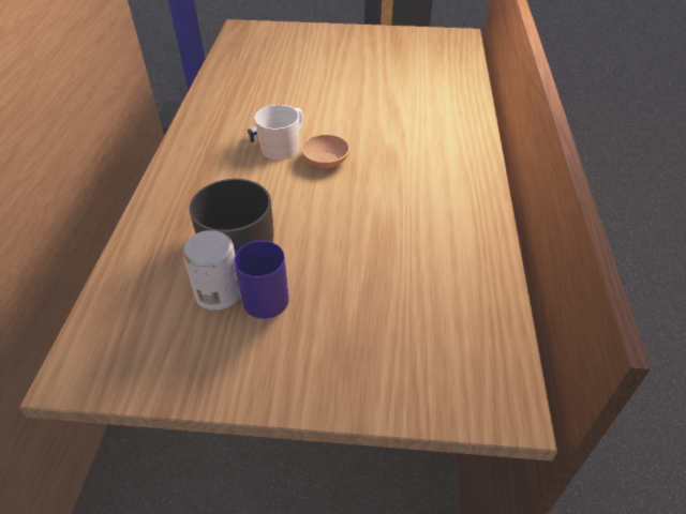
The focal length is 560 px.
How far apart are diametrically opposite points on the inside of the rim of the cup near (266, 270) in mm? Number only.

72

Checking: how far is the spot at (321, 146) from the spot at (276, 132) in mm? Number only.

109

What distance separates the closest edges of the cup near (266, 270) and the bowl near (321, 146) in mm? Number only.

292

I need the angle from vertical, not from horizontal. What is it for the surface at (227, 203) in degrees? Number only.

3

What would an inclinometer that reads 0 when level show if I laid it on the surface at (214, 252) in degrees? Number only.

0

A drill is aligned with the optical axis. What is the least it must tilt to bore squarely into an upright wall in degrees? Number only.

46

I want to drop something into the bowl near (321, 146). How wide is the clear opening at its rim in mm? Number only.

91

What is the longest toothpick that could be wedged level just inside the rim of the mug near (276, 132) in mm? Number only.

85

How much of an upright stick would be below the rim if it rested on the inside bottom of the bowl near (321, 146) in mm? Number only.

30

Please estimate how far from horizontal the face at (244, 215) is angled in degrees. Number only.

84

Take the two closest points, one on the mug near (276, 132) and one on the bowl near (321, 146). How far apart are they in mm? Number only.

16

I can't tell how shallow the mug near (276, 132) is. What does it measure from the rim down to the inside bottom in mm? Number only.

73

